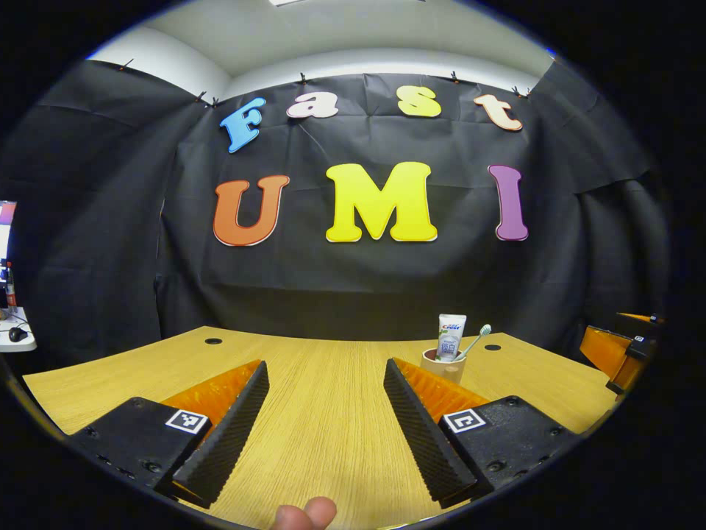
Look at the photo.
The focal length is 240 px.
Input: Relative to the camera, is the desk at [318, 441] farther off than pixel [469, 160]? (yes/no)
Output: no
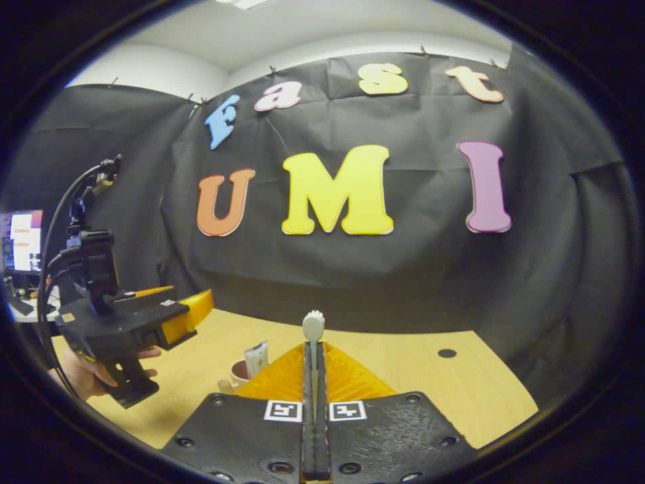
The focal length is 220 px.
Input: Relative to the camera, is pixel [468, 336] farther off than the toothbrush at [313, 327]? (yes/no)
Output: yes
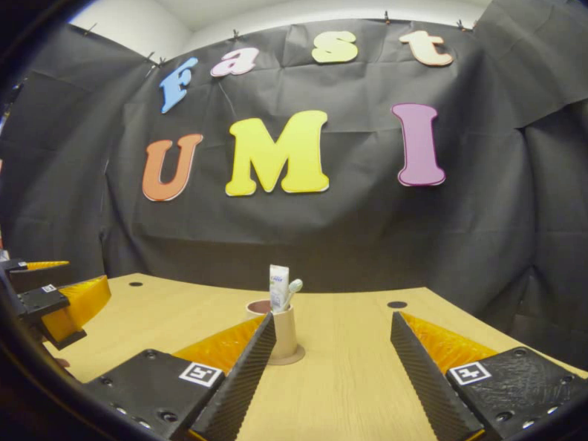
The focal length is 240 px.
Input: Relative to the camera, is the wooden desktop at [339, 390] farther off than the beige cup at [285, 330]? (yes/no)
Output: no
